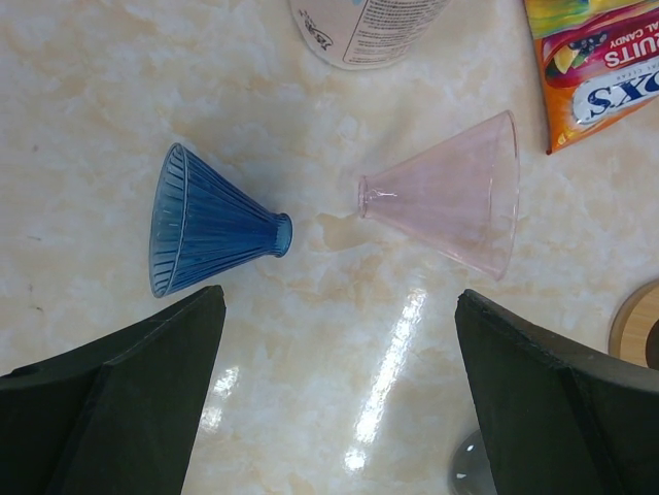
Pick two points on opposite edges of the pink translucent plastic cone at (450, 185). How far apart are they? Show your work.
Physical size ≈ 10.7 cm
Endpoints: (425, 242), (480, 123)
Size in pixels = √((480 − 425)² + (242 − 123)²) = 131 px
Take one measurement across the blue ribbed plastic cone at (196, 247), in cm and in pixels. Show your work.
Physical size ≈ 7.7 cm
Endpoints: (165, 295), (236, 188)
Size in pixels = √((236 − 165)² + (295 − 188)²) = 128 px
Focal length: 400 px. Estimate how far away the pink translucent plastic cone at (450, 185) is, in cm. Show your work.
Depth = focal length × physical size ÷ size in pixels = 400 × 10.7 ÷ 131 = 32.7 cm
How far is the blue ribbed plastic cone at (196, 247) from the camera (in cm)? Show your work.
Depth = focal length × physical size ÷ size in pixels = 400 × 7.7 ÷ 128 = 24.1 cm
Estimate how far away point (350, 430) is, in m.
0.32
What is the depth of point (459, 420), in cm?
33.3
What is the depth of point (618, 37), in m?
0.28
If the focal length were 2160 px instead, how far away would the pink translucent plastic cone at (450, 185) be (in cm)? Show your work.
Depth = focal length × physical size ÷ size in pixels = 2160 × 10.7 ÷ 131 = 176.4 cm
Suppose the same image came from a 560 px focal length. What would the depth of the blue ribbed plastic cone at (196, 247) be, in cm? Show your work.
Depth = focal length × physical size ÷ size in pixels = 560 × 7.7 ÷ 128 = 33.7 cm
